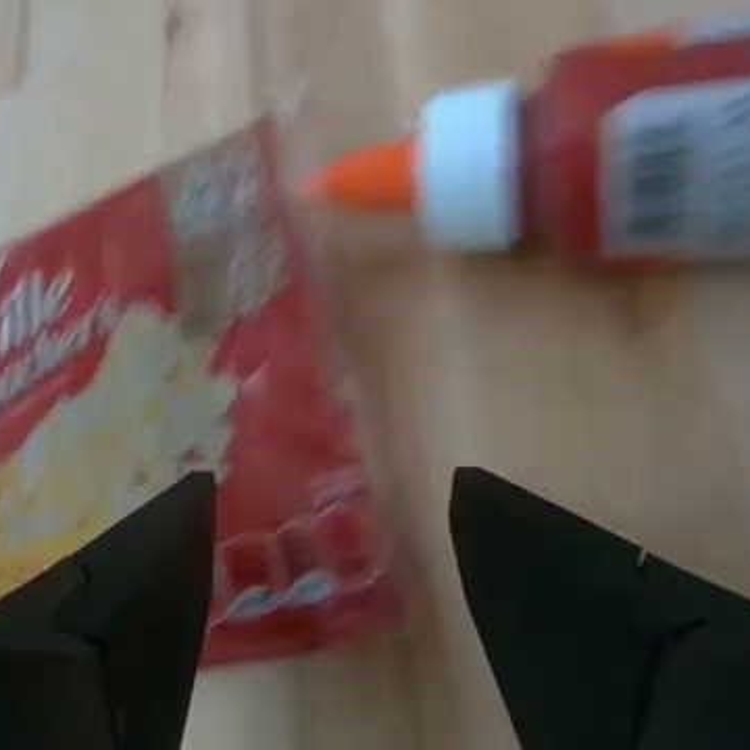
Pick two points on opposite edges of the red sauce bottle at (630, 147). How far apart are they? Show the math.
Actual size ≈ 3.1 cm
Endpoints: (622, 45), (639, 261)
Apparent size = √((639 - 622)² + (261 - 45)²) = 217 px
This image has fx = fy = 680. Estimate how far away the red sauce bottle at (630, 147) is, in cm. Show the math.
Depth = focal length × actual size / apparent size = 680 × 3.1 / 217 = 9.7 cm
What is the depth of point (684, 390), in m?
0.104
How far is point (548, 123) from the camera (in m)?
0.097
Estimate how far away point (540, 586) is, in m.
0.078
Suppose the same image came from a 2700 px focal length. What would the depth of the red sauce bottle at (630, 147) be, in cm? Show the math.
Depth = focal length × actual size / apparent size = 2700 × 3.1 / 217 = 38.6 cm
